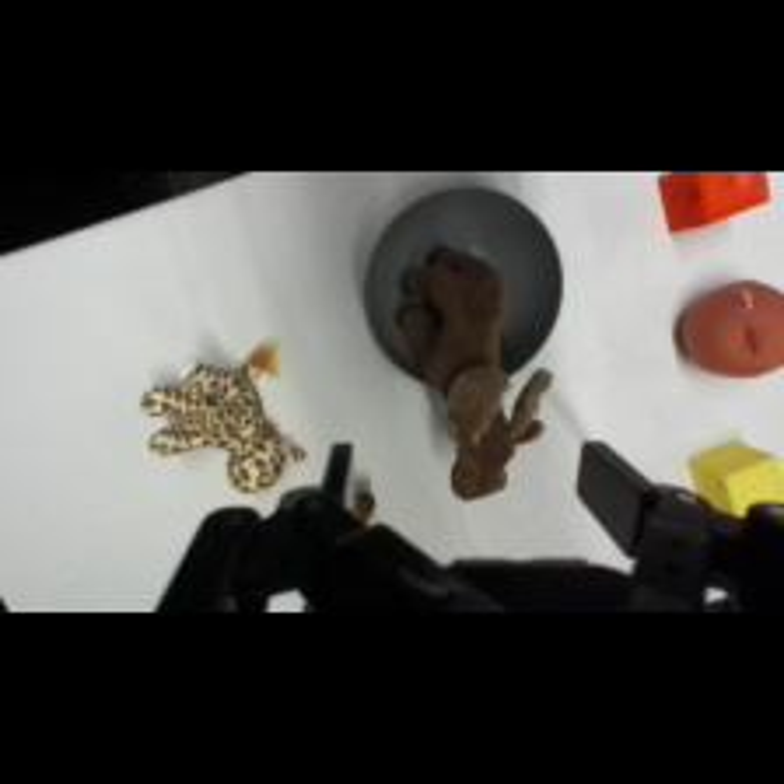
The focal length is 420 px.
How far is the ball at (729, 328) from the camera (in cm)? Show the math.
Actual span ≈ 8.6 cm
Opposite edges: (729, 285), (729, 376)
Apparent span = 376 - 285 = 91 px
Distance from the camera = focal length × actual span / apparent span = 420 × 8.6 / 91 = 39.7 cm
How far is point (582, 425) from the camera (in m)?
0.471
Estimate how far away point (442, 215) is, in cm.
40.5
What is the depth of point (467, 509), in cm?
48.4
